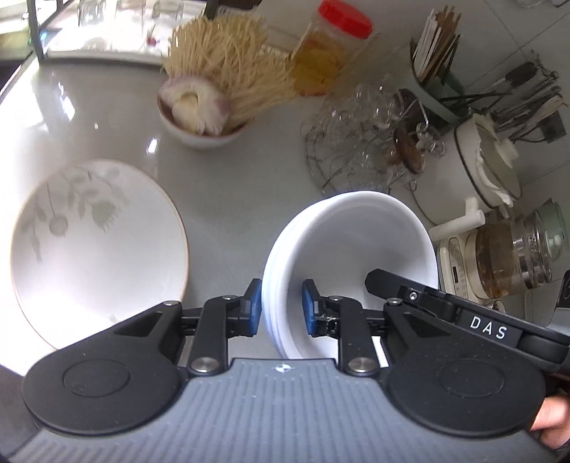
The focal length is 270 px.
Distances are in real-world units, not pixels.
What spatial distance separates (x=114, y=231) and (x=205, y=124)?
142 millimetres

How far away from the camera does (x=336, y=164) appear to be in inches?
13.95

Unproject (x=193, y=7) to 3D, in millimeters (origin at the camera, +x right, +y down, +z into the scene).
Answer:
(-139, -329, 288)

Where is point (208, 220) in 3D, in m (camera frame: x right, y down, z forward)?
(-0.088, -0.006, 0.297)

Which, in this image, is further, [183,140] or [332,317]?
[183,140]

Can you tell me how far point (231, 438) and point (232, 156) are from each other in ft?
1.091

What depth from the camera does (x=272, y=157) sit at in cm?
36.5

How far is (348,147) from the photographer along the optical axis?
0.318 meters

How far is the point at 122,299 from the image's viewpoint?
221 mm

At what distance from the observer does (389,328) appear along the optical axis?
0.289 feet

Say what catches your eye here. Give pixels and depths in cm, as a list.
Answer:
- noodle bowl (203,135): 25.4 cm
- worktop (232,185): 32.5 cm
- plate (96,246): 22.2 cm
- stacked bowls (351,249): 17.7 cm

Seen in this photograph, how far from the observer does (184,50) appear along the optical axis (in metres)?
0.238

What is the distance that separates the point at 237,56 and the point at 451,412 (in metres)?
0.325

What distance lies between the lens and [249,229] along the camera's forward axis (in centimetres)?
31.6

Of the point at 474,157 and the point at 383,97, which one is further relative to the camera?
the point at 474,157

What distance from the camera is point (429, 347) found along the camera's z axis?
6.3 cm

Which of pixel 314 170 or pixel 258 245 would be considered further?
pixel 314 170

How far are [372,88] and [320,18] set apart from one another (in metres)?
0.158
